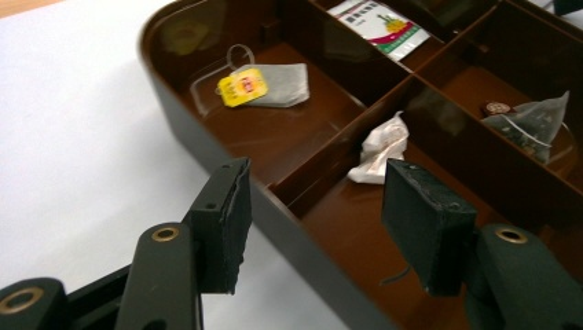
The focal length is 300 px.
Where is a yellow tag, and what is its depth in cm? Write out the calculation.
Position in the image: (244, 85)
Edges: (222, 95), (263, 78)
Span in the image = √((263 − 222)² + (95 − 78)²) = 44 px
Real span ≈ 3.2 cm
Depth = focal length × real span ÷ span in the image = 300 × 3.2 ÷ 44 = 21.8 cm
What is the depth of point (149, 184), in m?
0.19
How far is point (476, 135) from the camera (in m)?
0.18
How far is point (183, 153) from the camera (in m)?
0.20
